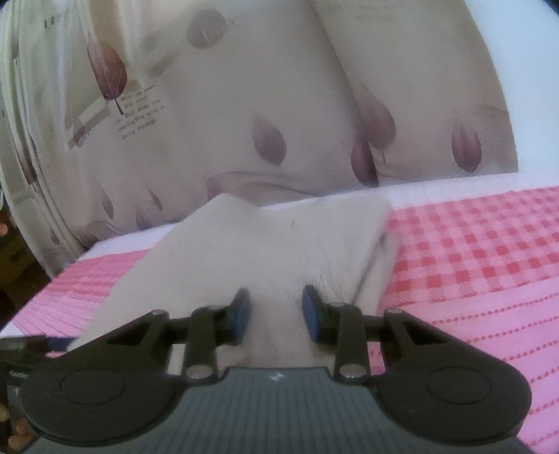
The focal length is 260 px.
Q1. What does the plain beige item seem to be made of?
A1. It seems to be made of soft fabric.

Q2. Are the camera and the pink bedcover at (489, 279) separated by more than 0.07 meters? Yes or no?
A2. Yes

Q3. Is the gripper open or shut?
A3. Open

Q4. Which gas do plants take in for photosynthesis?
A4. Carbon dioxide

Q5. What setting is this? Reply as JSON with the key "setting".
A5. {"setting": "bed"}

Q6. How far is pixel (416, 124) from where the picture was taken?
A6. 0.290 meters

